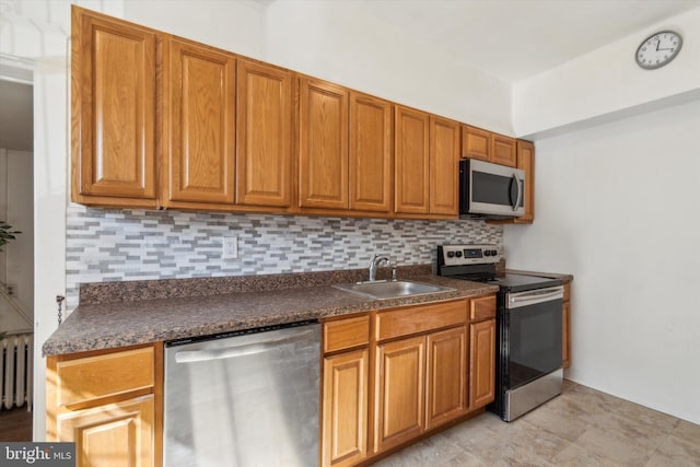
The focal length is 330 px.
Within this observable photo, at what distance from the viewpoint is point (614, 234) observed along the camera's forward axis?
2670 millimetres

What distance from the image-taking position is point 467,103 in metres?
2.79

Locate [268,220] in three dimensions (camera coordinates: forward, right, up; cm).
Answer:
(201, -49, 8)

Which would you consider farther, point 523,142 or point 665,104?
point 523,142

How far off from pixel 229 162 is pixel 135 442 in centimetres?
118

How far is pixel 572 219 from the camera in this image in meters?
2.93

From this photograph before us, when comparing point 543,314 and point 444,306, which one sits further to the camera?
point 543,314

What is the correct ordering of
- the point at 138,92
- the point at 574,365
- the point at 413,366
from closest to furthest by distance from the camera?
the point at 138,92, the point at 413,366, the point at 574,365

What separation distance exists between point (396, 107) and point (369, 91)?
227 millimetres

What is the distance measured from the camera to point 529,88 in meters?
3.01

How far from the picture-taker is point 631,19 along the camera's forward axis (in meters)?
2.19

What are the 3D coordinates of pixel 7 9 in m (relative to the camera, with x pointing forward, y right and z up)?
(1.44, -1.48, 0.97)

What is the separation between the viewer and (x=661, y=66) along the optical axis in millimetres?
2217

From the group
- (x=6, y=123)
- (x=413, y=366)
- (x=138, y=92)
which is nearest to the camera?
(x=138, y=92)

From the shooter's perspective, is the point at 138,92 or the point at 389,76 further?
the point at 389,76

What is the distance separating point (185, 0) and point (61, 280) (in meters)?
1.53

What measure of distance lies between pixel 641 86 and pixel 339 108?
7.01 ft

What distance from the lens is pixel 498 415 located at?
7.58 ft

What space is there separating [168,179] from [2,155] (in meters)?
2.50

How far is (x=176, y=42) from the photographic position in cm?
149

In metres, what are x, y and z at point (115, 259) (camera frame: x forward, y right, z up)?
(1.60, -1.13, -0.13)

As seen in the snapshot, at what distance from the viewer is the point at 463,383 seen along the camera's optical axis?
6.97ft

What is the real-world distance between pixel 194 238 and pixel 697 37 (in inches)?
129
